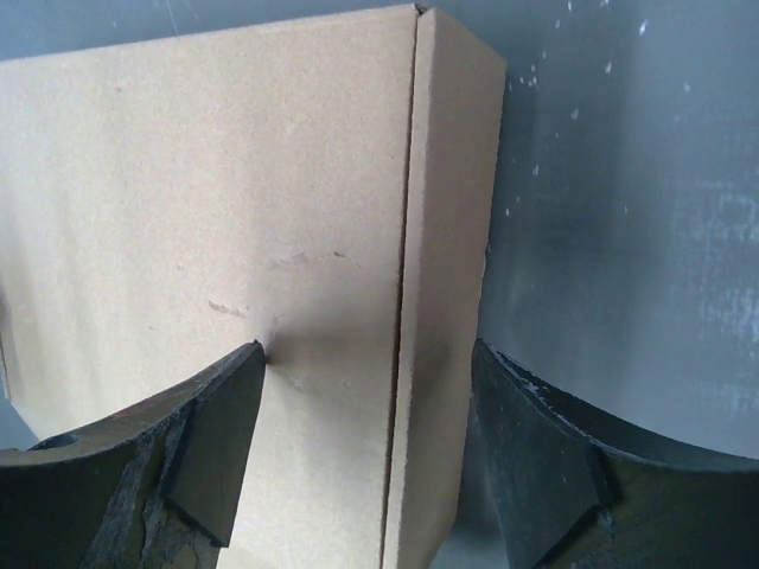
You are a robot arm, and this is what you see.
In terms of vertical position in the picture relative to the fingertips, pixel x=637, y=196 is further up.
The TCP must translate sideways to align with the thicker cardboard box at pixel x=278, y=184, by 2.5 centimetres to the left.
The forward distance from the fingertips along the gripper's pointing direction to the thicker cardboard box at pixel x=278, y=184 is 2.9 centimetres.
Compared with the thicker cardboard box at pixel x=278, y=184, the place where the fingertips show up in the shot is lower.
